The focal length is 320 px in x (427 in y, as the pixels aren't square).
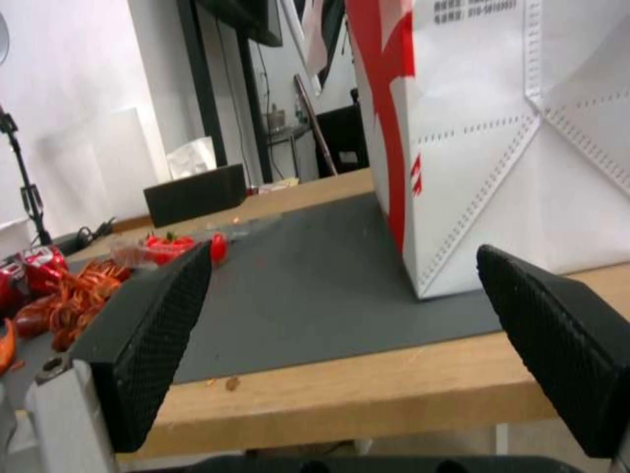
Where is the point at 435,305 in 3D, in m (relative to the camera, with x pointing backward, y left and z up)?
(-0.235, -0.090, -0.038)

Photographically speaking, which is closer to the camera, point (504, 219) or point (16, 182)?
point (504, 219)

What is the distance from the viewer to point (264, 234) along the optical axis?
0.51m

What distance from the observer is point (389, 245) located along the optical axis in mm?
351

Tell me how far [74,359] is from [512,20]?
251 millimetres

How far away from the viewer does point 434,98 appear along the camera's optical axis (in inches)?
8.28

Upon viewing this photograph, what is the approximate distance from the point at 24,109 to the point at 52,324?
2.742 feet

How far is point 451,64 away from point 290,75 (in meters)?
2.73

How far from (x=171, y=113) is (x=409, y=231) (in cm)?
88.2

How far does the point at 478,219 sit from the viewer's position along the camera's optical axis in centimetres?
22.5

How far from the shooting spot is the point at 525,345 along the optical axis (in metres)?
0.10

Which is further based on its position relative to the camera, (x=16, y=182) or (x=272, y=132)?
(x=272, y=132)

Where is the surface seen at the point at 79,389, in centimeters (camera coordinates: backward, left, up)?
(-6.4, 4.9, -2.4)

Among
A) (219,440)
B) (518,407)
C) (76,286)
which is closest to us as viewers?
(518,407)

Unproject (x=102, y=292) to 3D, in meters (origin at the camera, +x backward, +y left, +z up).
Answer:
(-0.373, 0.255, -0.050)

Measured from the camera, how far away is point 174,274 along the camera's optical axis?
3.77 inches

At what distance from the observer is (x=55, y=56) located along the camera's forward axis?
2.765ft

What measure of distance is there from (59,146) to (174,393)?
984 millimetres

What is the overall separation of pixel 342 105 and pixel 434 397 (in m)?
2.85

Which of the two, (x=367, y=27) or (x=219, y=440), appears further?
(x=367, y=27)

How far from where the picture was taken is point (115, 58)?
826 millimetres

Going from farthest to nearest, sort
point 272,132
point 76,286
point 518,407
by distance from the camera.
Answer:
point 272,132 > point 76,286 > point 518,407

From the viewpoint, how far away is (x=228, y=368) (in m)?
0.23
